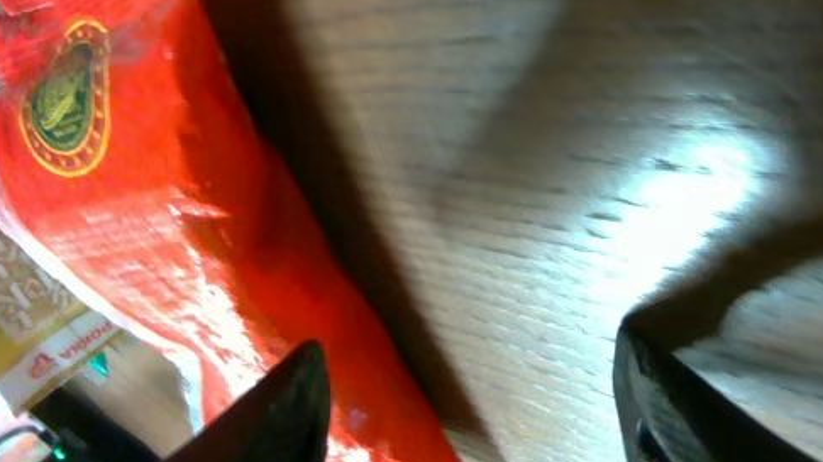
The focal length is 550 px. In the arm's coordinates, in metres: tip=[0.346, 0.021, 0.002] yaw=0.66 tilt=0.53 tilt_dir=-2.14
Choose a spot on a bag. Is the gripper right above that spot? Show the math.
Bag: at (102, 153)
Where the gripper would land: (507, 308)
Error right in the picture ≈ -0.064 m
Error up in the picture ≈ 0.033 m
Picture right, in the arm's axes = (cos(yaw), sin(yaw)) = (cos(0.66), sin(0.66)) = (0.790, 0.613)
Picture up, in the arm's axes = (-sin(yaw), cos(yaw)) = (-0.613, 0.790)
Move = error right * picture right + error up * picture up = -0.064 * (0.790, 0.613) + 0.033 * (-0.613, 0.790) = (-0.071, -0.013) m
New position = tip + move = (0.346, 0.021) + (-0.071, -0.013) = (0.275, 0.008) m
Length of the move = sqrt((-0.071)^2 + (-0.013)^2) = 0.072 m
Lined up (within 0.02 m)? 0.072 >= 0.02, so no
